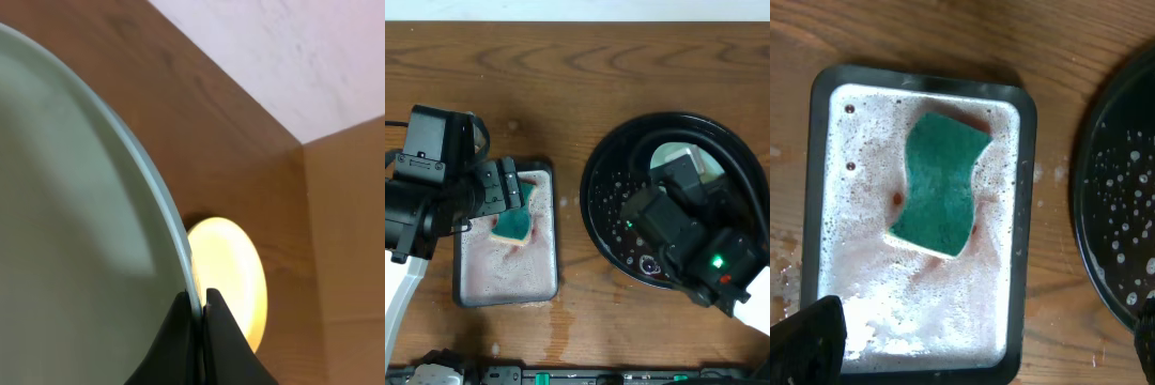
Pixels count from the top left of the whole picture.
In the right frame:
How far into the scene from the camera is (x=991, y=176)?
331mm

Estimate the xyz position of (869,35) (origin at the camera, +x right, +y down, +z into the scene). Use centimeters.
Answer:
(-8.4, -14.4, 32.6)

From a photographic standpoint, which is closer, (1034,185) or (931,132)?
(931,132)

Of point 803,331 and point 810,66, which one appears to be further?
point 810,66

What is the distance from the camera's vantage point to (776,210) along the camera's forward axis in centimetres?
31.8

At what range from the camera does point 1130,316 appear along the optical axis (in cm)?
35.5

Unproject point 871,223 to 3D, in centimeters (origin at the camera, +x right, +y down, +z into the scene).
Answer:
(-8.1, 2.7, 31.7)

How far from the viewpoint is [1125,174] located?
35.5 cm

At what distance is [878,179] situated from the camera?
0.318 metres

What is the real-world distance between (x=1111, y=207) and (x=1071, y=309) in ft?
0.380

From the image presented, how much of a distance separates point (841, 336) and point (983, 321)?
251mm

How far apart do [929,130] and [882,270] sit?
13.1 cm

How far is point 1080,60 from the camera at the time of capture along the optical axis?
1.163 ft

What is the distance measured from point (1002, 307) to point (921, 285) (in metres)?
0.080

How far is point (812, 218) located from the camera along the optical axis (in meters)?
0.304

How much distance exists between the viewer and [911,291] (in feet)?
1.055
